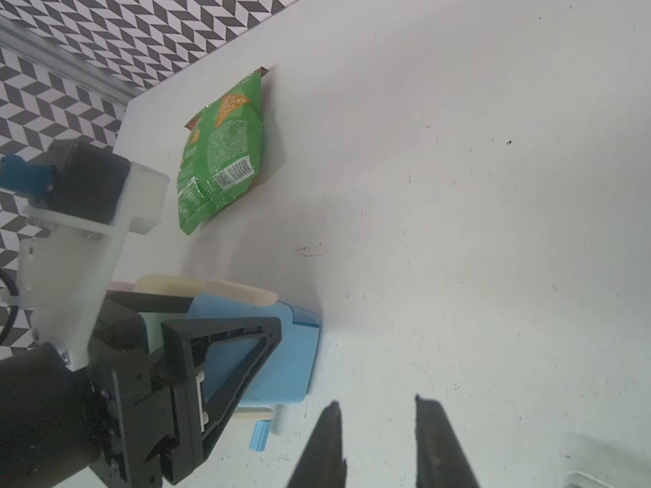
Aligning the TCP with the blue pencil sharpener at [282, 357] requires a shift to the left.
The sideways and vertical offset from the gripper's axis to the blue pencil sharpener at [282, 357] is 48 mm left and 114 mm down.
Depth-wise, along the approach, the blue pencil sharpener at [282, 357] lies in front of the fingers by 120 mm.
